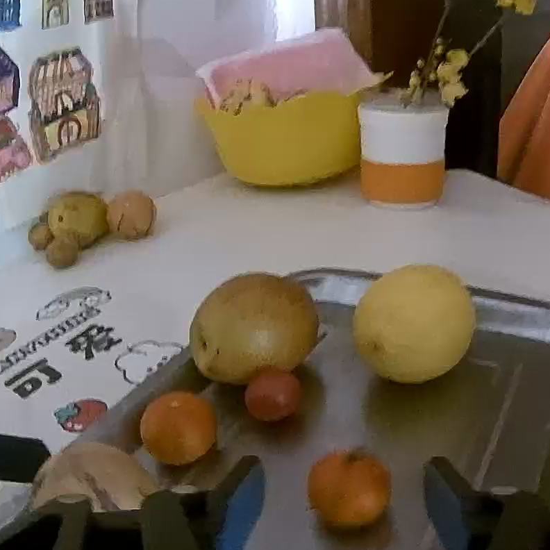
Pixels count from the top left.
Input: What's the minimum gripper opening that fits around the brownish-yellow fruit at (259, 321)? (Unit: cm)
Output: 6.3 centimeters
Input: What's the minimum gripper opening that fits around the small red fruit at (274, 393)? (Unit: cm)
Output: 2.6 centimeters
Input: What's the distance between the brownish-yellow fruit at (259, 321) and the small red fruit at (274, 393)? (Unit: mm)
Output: 34 millimeters
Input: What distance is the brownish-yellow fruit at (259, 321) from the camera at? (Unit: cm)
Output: 23.4 centimeters
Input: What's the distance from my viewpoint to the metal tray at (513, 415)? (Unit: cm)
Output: 22.8 centimeters
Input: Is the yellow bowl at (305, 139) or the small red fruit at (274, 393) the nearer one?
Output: the small red fruit
